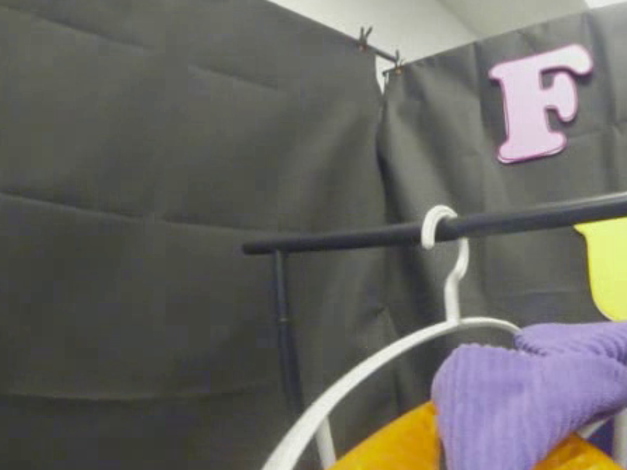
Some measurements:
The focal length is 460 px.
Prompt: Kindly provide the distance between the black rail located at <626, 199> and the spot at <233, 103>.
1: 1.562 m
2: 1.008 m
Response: 2: 1.008 m

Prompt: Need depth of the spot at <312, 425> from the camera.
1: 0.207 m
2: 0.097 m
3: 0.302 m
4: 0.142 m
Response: 1: 0.207 m

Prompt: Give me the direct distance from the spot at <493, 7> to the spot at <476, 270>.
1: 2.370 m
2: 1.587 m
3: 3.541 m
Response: 1: 2.370 m

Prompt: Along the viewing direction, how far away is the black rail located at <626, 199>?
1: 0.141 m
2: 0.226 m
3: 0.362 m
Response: 2: 0.226 m

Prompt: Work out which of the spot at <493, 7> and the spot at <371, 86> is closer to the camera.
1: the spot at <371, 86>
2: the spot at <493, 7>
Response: 1: the spot at <371, 86>

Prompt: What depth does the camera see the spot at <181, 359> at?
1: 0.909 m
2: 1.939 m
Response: 1: 0.909 m

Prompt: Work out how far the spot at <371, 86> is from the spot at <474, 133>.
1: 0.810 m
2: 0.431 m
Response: 2: 0.431 m

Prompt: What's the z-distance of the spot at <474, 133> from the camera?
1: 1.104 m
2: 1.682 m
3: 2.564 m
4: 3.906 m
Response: 1: 1.104 m

